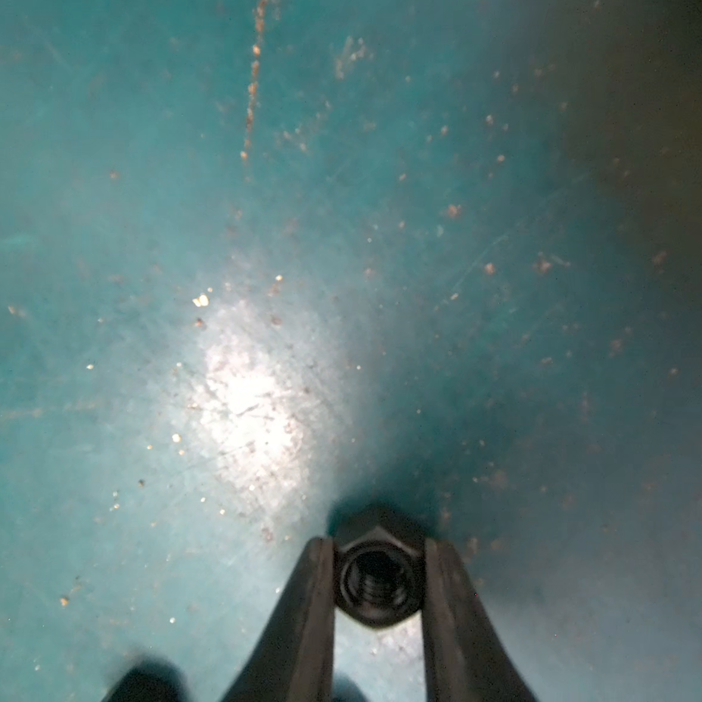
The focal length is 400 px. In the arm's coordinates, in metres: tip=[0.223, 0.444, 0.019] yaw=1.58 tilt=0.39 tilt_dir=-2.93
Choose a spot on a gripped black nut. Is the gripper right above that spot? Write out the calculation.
Gripped black nut: at (378, 592)
Where the gripper would land: (370, 566)
Error right in the picture ≈ 0.002 m
Error up in the picture ≈ -0.001 m
Picture right, in the arm's axes = (cos(yaw), sin(yaw)) = (cos(1.58), sin(1.58)) = (-0.009, 1.000)
Picture up, in the arm's axes = (-sin(yaw), cos(yaw)) = (-1.000, -0.009)
Move = error right * picture right + error up * picture up = 0.002 * (-0.009, 1.000) + (-0.001) * (-1.000, -0.009) = (0.001, 0.002) m
New position = tip + move = (0.223, 0.444) + (0.001, 0.002) = (0.224, 0.446) m
Length of the move = sqrt(0.001^2 + 0.002^2) = 0.002 m
Lined up (within 0.02 m)? 0.002 < 0.02, so yes
